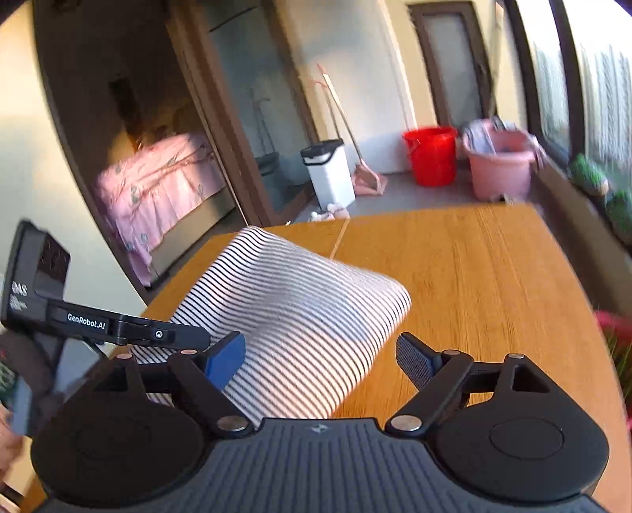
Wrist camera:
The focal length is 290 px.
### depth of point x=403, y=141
about 5.9 feet

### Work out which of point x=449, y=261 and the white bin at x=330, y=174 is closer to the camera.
point x=449, y=261

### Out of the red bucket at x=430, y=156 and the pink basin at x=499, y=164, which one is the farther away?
the red bucket

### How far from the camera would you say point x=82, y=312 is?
about 0.4 feet

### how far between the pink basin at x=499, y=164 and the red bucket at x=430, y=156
about 1.5 feet

